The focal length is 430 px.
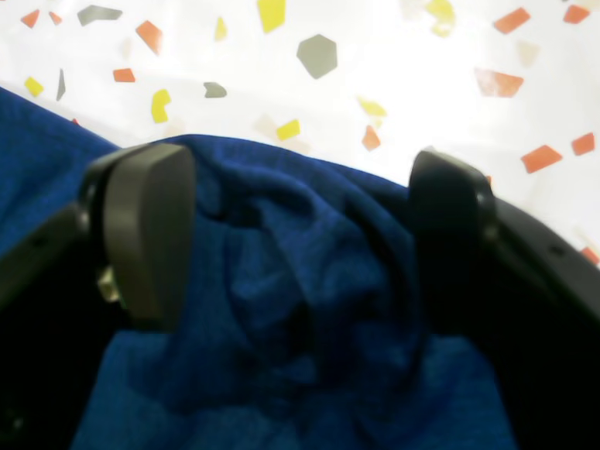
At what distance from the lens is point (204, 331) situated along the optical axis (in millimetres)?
138

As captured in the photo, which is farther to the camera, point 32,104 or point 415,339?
point 32,104

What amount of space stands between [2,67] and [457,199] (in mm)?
190

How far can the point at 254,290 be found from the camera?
13.2 centimetres

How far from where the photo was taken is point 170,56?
0.156 m

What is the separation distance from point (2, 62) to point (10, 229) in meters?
0.074

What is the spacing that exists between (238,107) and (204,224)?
1.79 inches

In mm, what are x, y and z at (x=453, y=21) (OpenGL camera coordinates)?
(48, 63, -131)

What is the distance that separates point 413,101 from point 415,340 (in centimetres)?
7.5

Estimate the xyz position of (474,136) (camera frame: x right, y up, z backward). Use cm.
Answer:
(5.5, 2.8, -13.4)

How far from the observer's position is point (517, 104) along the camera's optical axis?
0.425 feet

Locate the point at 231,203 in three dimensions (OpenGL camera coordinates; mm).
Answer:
(-22, 7, -136)

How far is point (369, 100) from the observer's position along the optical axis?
0.459 feet

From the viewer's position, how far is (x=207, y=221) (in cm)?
13.7

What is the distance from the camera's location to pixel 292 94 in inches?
5.76

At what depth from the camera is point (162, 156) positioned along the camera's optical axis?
0.297 feet

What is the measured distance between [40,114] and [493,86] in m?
0.168

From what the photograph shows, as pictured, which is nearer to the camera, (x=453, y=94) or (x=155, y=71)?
(x=453, y=94)

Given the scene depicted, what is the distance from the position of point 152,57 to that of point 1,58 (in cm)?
7.2

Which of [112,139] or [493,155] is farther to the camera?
[112,139]

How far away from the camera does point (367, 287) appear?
12.5 centimetres
